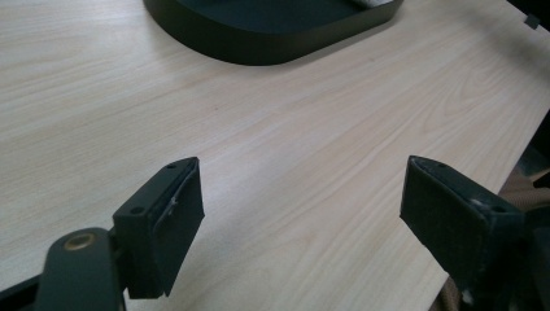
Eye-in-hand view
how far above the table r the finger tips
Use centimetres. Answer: 5.0
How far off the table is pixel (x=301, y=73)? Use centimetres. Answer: 0.0
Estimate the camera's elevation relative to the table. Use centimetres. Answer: 14.4
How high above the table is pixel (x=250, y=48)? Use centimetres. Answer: 1.7
